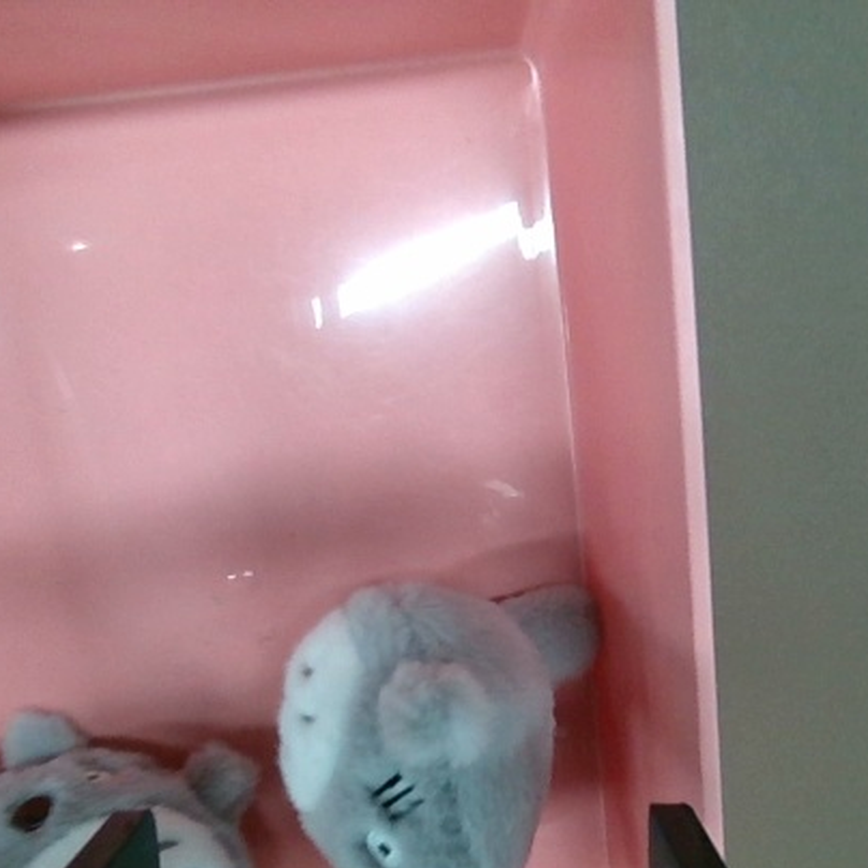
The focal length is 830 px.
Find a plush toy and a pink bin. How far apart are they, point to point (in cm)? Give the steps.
Plush toy: pixel (417, 699), depth ≈ 19.1 cm
Pink bin: pixel (192, 321), depth ≈ 25.1 cm
Difference in the image plane ≈ 12.4 cm
Depth difference = 25.1 - 19.1 = 6.0 cm
Distance = sqrt(difference in the image plane^2 + depth difference^2) = sqrt(12.4^2 + 6.0^2) = 13.8 cm
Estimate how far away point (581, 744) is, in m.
0.28
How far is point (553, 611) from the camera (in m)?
0.25
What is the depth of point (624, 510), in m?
0.21
